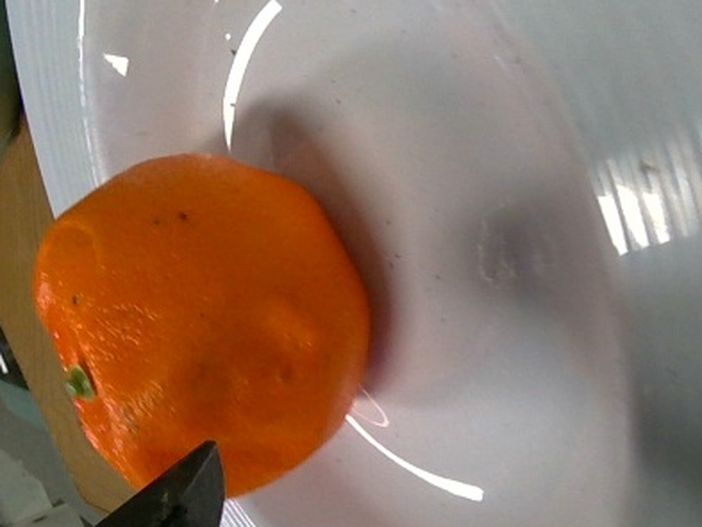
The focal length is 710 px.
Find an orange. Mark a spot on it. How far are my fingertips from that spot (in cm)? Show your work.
Where the fingertips would meet: at (497, 461), depth ≈ 10.0 cm
Orange: at (200, 293), depth ≈ 13.0 cm
Forward = object depth − fingertip depth = 13.0 − 10.0 = 3.0 cm
Right of the fingertips ≈ -5.2 cm
Down from the fingertips ≈ -2.4 cm
Straight-line distance = √(forward² + right² + down²) = √(3.0² + (-5.2)² + (-2.4)²) = 6.5 cm
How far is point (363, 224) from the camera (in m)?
0.14
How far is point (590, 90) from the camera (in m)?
0.07
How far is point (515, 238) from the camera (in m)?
0.12
